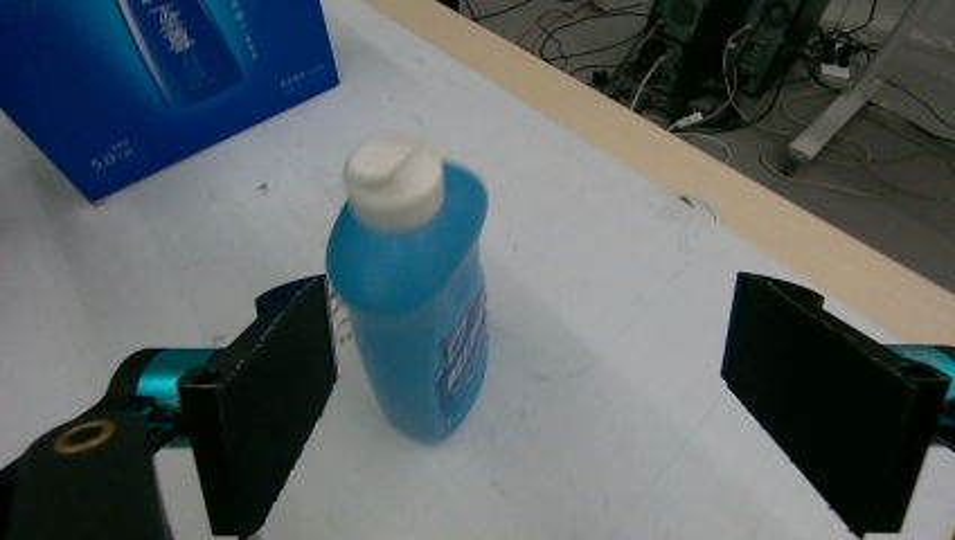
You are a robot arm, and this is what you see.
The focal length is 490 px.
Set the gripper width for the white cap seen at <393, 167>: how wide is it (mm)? My estimate is 34 mm.
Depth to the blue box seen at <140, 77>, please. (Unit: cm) It's 38 cm away.
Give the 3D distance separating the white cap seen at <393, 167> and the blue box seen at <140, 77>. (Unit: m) Best guess: 0.33 m.
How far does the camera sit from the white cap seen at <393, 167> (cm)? It's roughly 17 cm from the lens.
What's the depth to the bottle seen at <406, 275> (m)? About 0.18 m from the camera.
